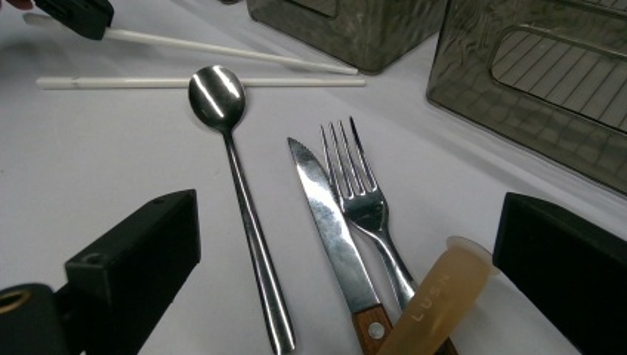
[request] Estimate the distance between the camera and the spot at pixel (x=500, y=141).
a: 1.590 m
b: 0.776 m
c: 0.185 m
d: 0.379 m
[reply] c
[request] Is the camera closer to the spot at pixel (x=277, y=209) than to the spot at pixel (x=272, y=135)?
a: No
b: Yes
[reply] b
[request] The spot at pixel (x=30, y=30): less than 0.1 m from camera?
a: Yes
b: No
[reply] b
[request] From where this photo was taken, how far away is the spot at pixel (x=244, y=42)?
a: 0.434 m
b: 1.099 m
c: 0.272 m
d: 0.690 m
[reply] c
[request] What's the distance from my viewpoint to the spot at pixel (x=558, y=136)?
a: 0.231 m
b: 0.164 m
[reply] b
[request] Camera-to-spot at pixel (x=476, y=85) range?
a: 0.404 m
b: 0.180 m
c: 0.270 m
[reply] b
